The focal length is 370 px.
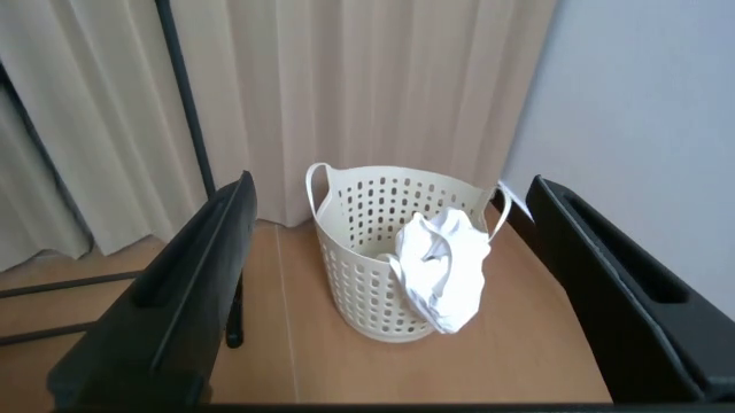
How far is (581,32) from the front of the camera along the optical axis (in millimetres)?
987

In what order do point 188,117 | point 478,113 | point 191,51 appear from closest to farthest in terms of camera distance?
1. point 188,117
2. point 191,51
3. point 478,113

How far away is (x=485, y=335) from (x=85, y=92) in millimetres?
1188

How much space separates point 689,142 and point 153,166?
1281 mm

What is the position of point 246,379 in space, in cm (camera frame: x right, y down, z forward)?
(-29.2, 40.9, 88.9)

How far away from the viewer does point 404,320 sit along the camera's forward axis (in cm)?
88.1

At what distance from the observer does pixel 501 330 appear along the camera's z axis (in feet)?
3.35

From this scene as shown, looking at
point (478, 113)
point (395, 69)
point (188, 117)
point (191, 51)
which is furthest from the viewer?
point (478, 113)

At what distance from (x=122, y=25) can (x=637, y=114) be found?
3.958ft

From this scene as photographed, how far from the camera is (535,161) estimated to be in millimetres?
1221

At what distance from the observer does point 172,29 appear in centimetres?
67.2

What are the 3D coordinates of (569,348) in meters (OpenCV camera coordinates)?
(0.527, 0.371, 0.986)

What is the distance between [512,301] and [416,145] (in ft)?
1.87

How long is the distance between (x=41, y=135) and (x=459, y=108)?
3.663 feet

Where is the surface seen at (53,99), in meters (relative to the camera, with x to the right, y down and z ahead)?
(-0.737, -0.253, 0.863)

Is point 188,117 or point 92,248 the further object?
point 92,248

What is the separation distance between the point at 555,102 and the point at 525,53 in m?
0.17

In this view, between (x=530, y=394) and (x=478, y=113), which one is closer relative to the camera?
(x=530, y=394)

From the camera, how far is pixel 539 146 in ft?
3.92

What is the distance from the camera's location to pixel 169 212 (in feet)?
3.68

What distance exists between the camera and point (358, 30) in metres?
0.95

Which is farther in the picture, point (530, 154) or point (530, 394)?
point (530, 154)

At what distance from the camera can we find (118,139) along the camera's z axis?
95.8cm
